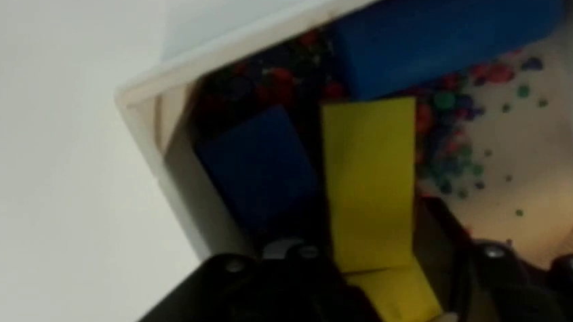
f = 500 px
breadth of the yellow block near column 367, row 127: 2.8 centimeters
